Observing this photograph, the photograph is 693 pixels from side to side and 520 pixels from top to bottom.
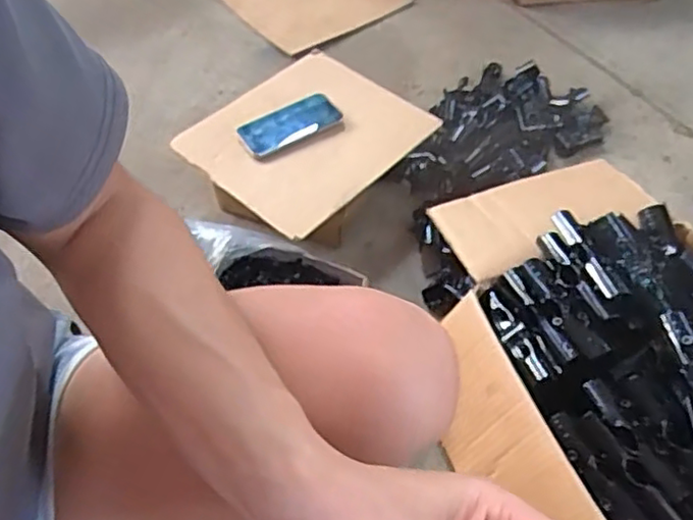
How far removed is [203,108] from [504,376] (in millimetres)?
736

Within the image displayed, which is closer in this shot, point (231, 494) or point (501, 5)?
point (231, 494)

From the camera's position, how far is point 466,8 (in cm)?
133.4

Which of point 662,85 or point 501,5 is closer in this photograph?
point 662,85

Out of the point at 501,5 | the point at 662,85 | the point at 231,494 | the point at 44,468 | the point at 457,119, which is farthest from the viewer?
the point at 501,5

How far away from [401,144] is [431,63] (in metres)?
0.307

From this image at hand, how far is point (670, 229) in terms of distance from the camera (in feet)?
2.567

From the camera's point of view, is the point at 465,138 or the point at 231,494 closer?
the point at 231,494

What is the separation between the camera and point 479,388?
0.710 meters

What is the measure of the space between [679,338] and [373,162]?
465mm

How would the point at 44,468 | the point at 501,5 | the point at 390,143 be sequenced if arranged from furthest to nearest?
the point at 501,5 → the point at 390,143 → the point at 44,468

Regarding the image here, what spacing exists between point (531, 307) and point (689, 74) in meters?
0.730

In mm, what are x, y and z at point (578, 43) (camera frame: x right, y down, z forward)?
(439, -410, 1256)

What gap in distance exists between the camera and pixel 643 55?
1.214 metres

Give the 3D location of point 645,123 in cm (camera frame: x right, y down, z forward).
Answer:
(50.9, -23.2, 113.0)

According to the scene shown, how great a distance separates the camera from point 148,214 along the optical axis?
39.1cm

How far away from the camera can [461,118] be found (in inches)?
41.88

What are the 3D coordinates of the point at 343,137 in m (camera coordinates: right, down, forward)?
(-0.004, -0.180, 0.976)

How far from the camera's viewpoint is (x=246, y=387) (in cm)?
32.4

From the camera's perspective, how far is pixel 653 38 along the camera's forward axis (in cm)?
123.9

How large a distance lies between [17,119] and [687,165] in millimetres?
1035

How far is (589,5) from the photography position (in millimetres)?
1307

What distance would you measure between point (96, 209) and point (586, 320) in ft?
1.648
